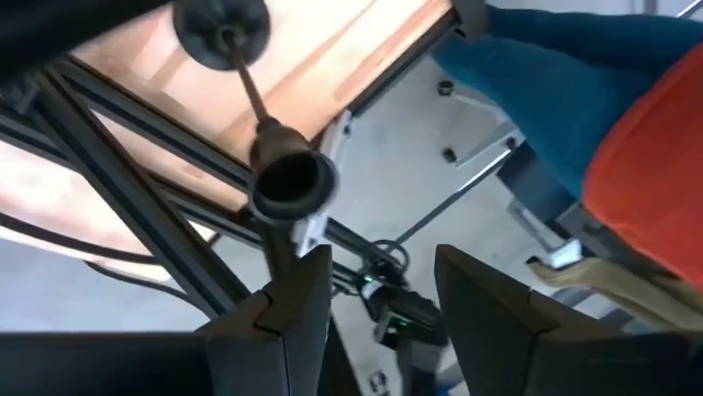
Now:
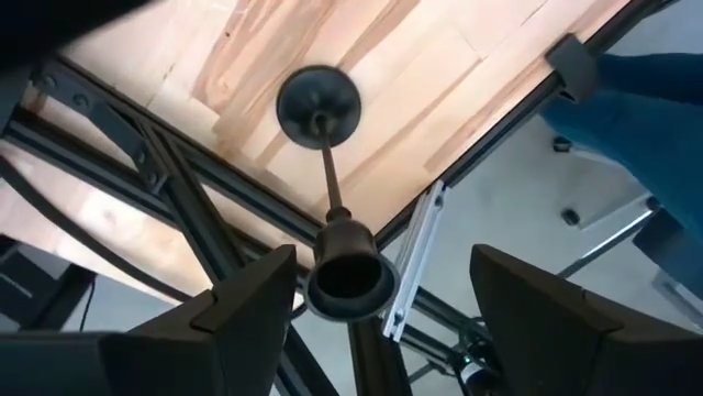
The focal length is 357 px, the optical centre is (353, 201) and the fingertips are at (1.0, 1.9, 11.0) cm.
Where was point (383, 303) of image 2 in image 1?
[322, 203]
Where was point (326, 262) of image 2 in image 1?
[266, 167]
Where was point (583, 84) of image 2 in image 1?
[475, 22]
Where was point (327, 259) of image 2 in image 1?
[266, 164]
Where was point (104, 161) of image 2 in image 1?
out of view
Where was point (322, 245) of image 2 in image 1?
[257, 154]
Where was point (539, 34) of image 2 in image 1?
out of view
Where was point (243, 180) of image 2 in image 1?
[136, 104]
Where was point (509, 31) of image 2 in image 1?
out of view
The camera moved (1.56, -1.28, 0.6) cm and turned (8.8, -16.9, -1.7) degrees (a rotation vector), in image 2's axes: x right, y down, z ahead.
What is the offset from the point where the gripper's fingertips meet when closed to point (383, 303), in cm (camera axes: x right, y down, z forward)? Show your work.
In image 1: (322, 203)
Lens distortion: small
With the camera's turn undone = (322, 203) rotated by (-8.8, 16.9, 1.7) degrees = (428, 260)
Disparity in x = 428 - 383 = 45 px
Pixels from centre = 428 - 353 = 75 px
Depth = (focal length * move right - pixels from centre * move ahead) / disparity = (357 * 1.56 - 75 * 0.6) / 45 = (556.92 - 45) / 45 = 511.92 / 45 = 11.4 cm
Right of the camera = (x - centre x) * depth / focal length = (383 - 353) * 11.4 / 357 = 1.0 cm
Down from the camera = (y - centre y) * depth / focal length = (303 - 201) * 11.4 / 357 = 3.3 cm
From the fingertips = (right, down, depth) - fingertips = (1.0, 3.3, 11.4) - (1.0, 1.9, 11.0) = (0.0, 1.4, 0.4) cm
Would closing now pinch that exact spot? maybe
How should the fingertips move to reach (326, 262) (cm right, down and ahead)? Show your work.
In image 1: (266, 167)
Lens distortion: small
With the camera's turn undone = (266, 167) rotated by (-8.8, 16.9, 1.7) degrees = (373, 222)
Disparity in x = 373 - 326 = 47 px
Pixels from centre = 373 - 353 = 20 px
Depth = (focal length * move right - pixels from centre * move ahead) / disparity = (357 * 1.56 - 20 * 0.6) / 47 = (556.92 - 12) / 47 = 544.92 / 47 = 11.6 cm
Right of the camera = (x - centre x) * depth / focal length = (326 - 353) * 11.6 / 357 = -0.9 cm
Down from the camera = (y - centre y) * depth / focal length = (262 - 201) * 11.6 / 357 = 2.0 cm
From the fingertips = (right, down, depth) - fingertips = (-0.9, 2.0, 11.6) - (1.0, 1.9, 11.0) = (-1.9, 0.1, 0.6) cm
Would closing now pinch that exact spot? maybe
